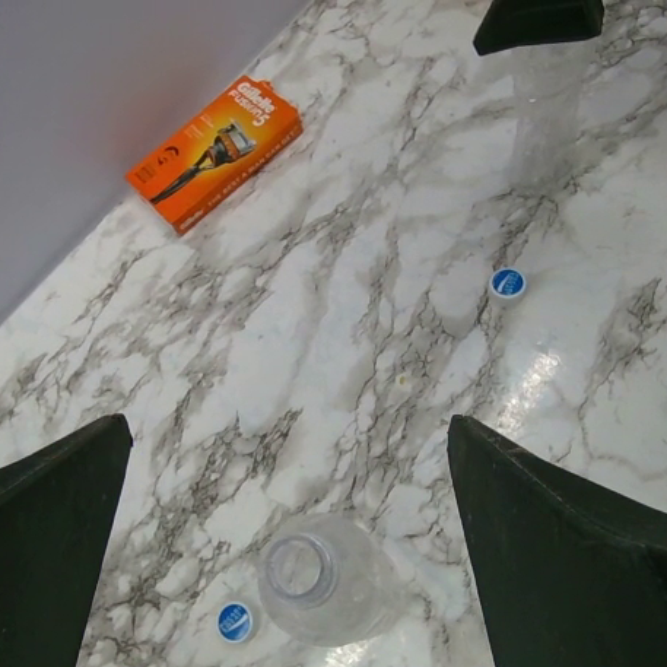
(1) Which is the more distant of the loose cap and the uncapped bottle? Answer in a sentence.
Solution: Of the loose cap and the uncapped bottle, the one farther from the camera is the loose cap.
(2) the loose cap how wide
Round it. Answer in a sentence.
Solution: From the image, the width of the loose cap is estimated at 3cm.
